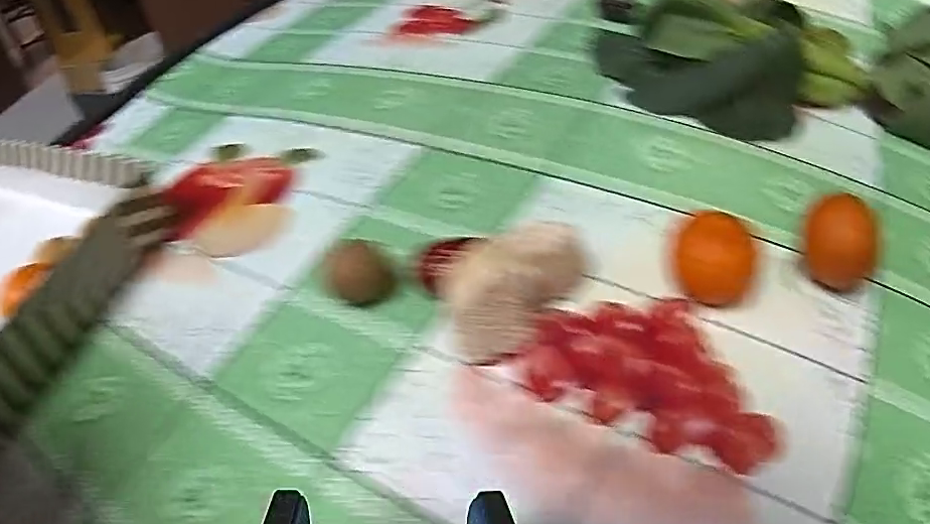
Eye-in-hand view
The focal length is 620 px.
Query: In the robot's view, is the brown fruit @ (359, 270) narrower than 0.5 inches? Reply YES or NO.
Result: NO.
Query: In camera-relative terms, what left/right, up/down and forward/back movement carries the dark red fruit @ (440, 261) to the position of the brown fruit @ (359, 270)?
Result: 1.0 inches to the left, 0.1 inches down, 0.2 inches forward.
